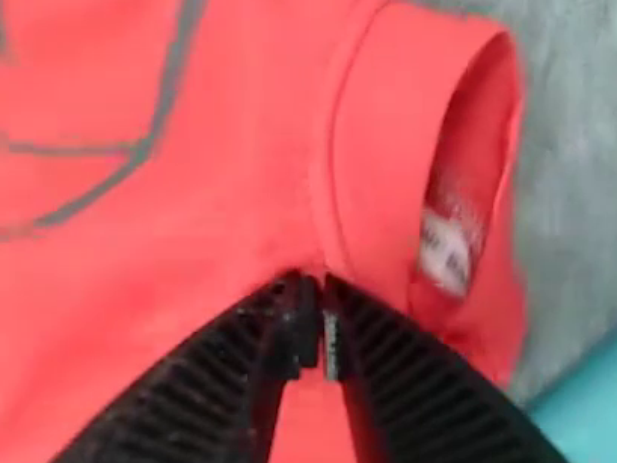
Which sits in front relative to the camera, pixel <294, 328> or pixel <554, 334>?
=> pixel <294, 328>
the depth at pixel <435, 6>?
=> 132 mm
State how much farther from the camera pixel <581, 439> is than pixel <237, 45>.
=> 28 mm
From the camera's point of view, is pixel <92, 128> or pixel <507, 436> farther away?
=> pixel <92, 128>
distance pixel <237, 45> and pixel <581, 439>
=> 115 mm
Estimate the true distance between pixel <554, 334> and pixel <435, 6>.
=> 83 mm
